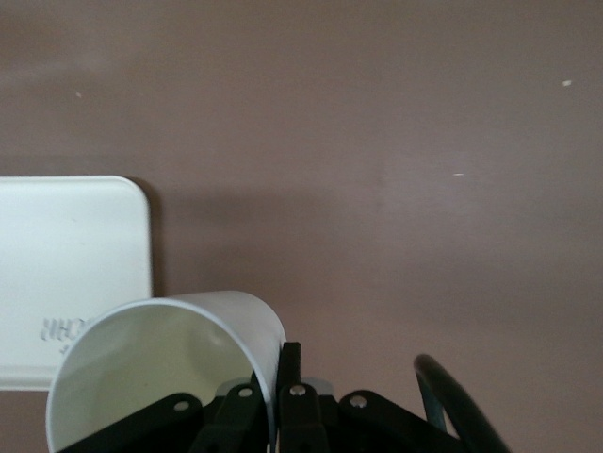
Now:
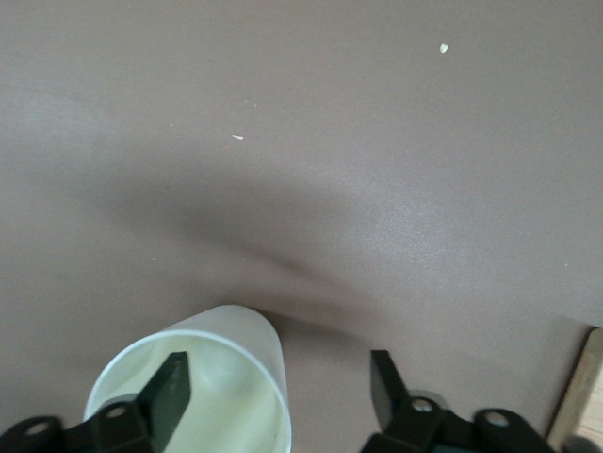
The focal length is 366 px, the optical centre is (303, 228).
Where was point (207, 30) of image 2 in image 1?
[424, 119]
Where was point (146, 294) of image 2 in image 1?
[433, 281]
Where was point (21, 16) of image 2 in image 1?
[313, 147]
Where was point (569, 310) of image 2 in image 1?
out of view
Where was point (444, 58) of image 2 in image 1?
[569, 90]
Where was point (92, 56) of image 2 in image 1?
[361, 155]
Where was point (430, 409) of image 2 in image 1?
on the gripper
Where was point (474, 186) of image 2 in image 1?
out of view
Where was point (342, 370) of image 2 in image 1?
[560, 287]
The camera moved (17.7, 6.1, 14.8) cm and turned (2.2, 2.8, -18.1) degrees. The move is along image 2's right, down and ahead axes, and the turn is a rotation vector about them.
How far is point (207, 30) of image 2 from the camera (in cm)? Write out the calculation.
In image 1: (424, 119)
Lens distortion: small
Without the rotation = (424, 119) rotated by (-2.2, -2.8, 18.1) degrees = (429, 175)
Disparity in x = 429 - 207 = 222 px
Pixels from centre = 429 - 303 = 126 px
Depth = (focal length · move right - pixels from centre · move ahead) / disparity = (366 · 17.7 - 126 · 14.8) / 222 = (6478.2 - 1864.8) / 222 = 4613.4 / 222 = 20.8 cm
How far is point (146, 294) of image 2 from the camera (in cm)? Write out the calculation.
In image 1: (433, 281)
Lens distortion: small
Without the rotation = (433, 281) rotated by (-2.2, -2.8, 18.1) degrees = (390, 329)
Disparity in x = 390 - 146 = 244 px
Pixels from centre = 390 - 303 = 87 px
Depth = (focal length · move right - pixels from centre · move ahead) / disparity = (366 · 17.7 - 87 · 14.8) / 244 = (6478.2 - 1287.6) / 244 = 5190.6 / 244 = 21.3 cm
